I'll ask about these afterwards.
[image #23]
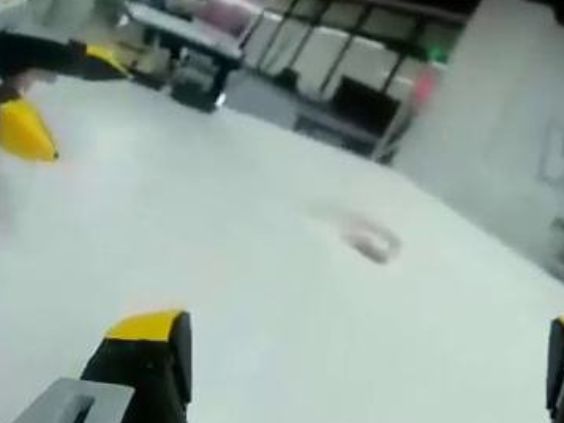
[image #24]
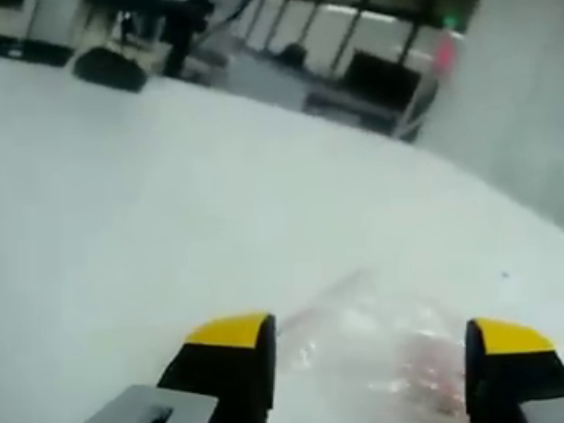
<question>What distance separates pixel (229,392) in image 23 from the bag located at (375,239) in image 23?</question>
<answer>It comes to 1 foot.</answer>
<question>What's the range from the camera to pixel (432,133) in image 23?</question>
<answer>It's about 9 feet away.</answer>
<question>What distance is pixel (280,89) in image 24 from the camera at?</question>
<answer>I'd estimate 7 feet.</answer>
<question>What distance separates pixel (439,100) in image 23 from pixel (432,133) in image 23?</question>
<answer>Straight line: 1 foot.</answer>
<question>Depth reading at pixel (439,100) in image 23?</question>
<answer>It's 9 feet away.</answer>
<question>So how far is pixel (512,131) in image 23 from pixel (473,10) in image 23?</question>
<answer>The distance is about 5 feet.</answer>
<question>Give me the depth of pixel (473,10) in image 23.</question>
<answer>Estimated at 9 feet.</answer>
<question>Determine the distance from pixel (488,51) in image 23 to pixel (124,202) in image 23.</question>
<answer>About 10 feet apart.</answer>
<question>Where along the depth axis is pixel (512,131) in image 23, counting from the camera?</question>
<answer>7 feet.</answer>
